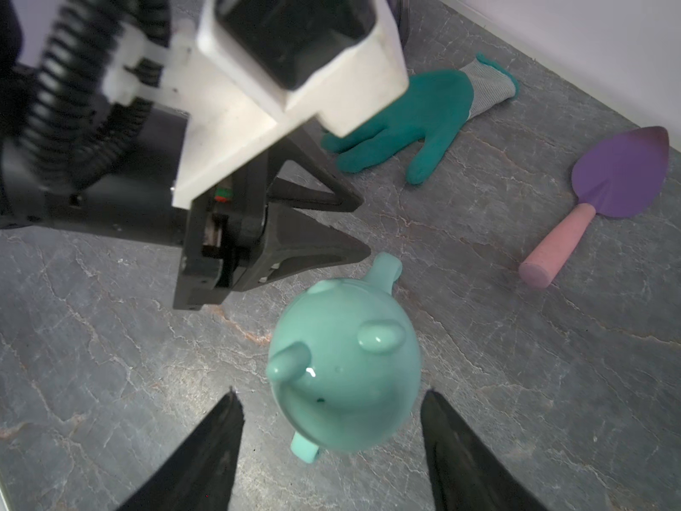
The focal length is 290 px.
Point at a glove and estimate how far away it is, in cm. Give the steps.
Pixel: (447, 96)
Edge pixels: (351, 173), (504, 70)
Size in the image = sqrt((504 - 351)^2 + (173 - 70)^2) = 184 px
Actual size ≈ 21.1 cm
Distance = focal length * actual size / size in the image = 290 * 21.1 / 184 = 33.3 cm
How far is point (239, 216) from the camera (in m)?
0.111
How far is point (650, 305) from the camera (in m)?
0.261
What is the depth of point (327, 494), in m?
0.246
